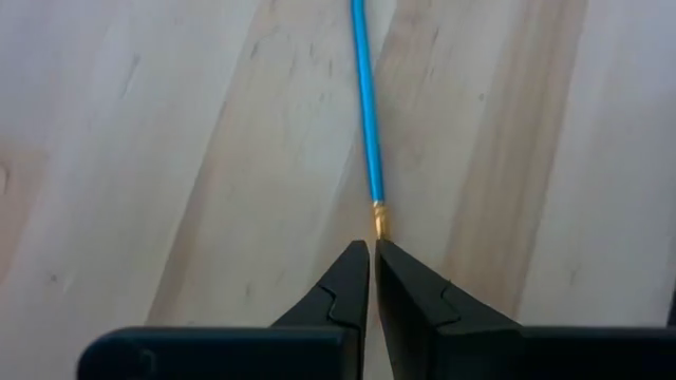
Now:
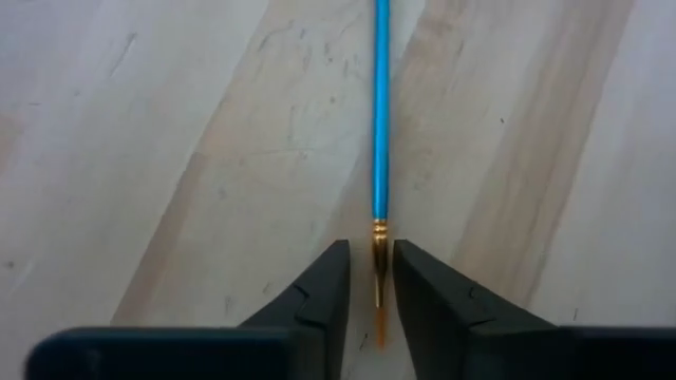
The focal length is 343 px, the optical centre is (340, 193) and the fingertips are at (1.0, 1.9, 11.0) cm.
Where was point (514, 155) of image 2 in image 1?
[494, 130]
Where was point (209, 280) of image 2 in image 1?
[227, 280]
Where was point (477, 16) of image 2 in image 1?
[447, 7]
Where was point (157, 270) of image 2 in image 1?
[182, 276]
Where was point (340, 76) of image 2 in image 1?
[326, 73]
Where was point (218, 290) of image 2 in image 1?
[235, 289]
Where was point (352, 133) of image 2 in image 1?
[342, 127]
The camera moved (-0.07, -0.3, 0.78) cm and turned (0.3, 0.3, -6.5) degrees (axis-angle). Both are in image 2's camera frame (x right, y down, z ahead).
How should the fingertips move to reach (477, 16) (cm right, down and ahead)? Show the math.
Match in image 1: (447, 7)
Lens distortion: small
Without the rotation = (447, 7) rotated by (-0.3, -0.3, 6.5) degrees = (465, 23)
Disparity in x = 465 - 477 = -12 px
Pixels from centre = 465 - 340 = 125 px
Depth = (focal length * move right - pixels from centre * move ahead) / disparity = (343 * (-0.07) - 125 * 0.78) / (-12) = (-24.01 - 97.5) / (-12) = -121.51 / (-12) = 10.1 cm
Right of the camera = (x - centre x) * depth / focal length = (477 - 340) * 10.1 / 343 = 4.0 cm
Down from the camera = (y - centre y) * depth / focal length = (16 - 193) * 10.1 / 343 = -5.2 cm
From the fingertips = (right, down, depth) - fingertips = (4.0, -5.2, 10.1) - (1.0, 1.9, 11.0) = (3.0, -7.1, -0.9) cm
Is that point where the fingertips would close? no
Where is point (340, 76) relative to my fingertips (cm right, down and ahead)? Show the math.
Match in image 1: (326, 73)
Lens distortion: small
Without the rotation = (326, 73) rotated by (-0.3, -0.3, 6.5) degrees = (338, 74)
Disparity in x = 338 - 340 = -2 px, too small to triangulate
Estimated depth: about 10.0 cm
Right of the camera = (x - centre x) * depth / focal length = (340 - 340) * 10.0 / 343 = 0.0 cm
Down from the camera = (y - centre y) * depth / focal length = (76 - 193) * 10.0 / 343 = -3.4 cm
From the fingertips = (right, down, depth) - fingertips = (0.0, -3.4, 10.0) - (1.0, 1.9, 11.0) = (-1.0, -5.3, -1.0) cm
Is that point where the fingertips would close? no
